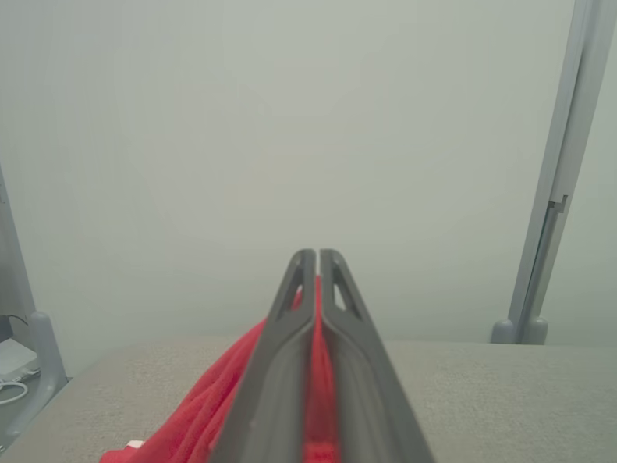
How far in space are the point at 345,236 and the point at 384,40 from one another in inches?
13.28

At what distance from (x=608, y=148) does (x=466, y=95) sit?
0.282m

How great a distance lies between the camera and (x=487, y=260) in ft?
2.396

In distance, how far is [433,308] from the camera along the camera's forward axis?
76.9 cm

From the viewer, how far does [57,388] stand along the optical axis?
82.1 centimetres

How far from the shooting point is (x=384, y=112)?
642 mm

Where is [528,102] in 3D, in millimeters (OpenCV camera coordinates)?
(372, -218, 628)

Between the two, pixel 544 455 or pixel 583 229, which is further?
pixel 583 229

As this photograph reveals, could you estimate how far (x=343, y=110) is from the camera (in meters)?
0.642

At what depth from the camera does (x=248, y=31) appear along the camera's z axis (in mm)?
603

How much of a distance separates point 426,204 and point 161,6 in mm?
544

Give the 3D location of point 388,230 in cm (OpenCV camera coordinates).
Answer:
(15.1, -0.1, 71.4)

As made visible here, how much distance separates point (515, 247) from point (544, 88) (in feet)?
0.952

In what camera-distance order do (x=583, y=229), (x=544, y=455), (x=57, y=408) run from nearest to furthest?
1. (x=544, y=455)
2. (x=57, y=408)
3. (x=583, y=229)

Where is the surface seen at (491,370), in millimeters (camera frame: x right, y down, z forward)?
(215, 164, 440)

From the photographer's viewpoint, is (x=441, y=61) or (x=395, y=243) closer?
(x=441, y=61)

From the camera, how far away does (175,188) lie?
69.2 centimetres

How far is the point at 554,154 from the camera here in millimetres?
659

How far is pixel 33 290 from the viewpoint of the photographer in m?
0.773

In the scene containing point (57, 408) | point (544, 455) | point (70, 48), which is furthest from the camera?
point (70, 48)

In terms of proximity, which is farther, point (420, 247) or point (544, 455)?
point (420, 247)

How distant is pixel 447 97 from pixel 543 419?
1.610 feet

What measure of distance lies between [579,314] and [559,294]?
7.0cm
